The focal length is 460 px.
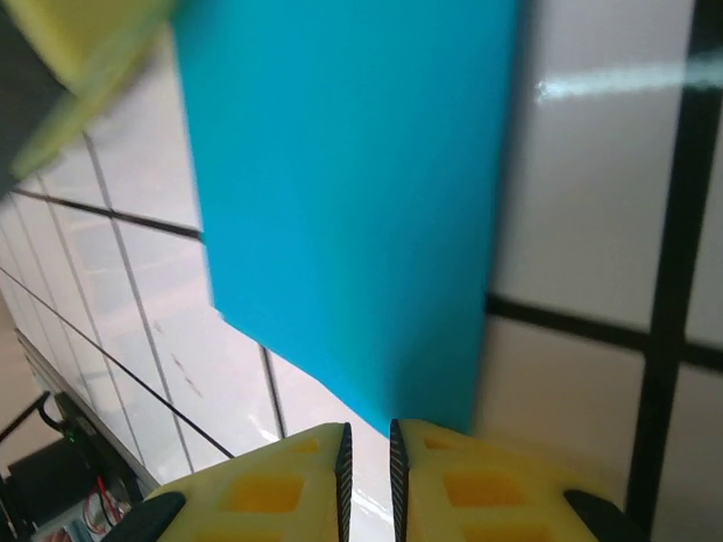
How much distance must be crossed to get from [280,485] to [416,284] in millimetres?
41

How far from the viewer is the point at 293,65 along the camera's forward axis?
8.9 cm

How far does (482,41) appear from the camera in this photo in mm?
63

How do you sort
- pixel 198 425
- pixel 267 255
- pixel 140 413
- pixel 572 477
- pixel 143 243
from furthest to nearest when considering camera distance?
pixel 140 413 → pixel 198 425 → pixel 143 243 → pixel 267 255 → pixel 572 477

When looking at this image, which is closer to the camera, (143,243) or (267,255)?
(267,255)

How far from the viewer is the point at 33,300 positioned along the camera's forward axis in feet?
1.398

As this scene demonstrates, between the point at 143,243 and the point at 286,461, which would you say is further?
the point at 143,243

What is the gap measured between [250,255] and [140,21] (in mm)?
58

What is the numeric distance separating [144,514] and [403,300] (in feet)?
0.178

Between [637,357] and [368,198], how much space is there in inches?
2.02

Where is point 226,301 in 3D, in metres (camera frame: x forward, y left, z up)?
(0.143, 0.042, -0.010)

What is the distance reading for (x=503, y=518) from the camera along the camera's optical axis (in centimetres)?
5.8

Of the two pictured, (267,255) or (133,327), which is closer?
(267,255)

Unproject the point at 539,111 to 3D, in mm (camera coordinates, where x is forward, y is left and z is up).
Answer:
(61, -24, 21)

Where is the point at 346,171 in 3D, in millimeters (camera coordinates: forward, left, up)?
(89, 3, 19)

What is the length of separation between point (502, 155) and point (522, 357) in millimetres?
33

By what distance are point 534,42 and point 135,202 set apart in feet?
0.506

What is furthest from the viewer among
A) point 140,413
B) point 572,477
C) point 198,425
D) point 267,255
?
point 140,413

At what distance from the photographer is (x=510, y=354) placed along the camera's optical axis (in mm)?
78

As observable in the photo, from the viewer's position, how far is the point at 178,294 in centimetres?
17.1

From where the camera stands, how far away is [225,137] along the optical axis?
0.374ft

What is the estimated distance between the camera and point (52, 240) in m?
0.284

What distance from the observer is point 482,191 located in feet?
0.232
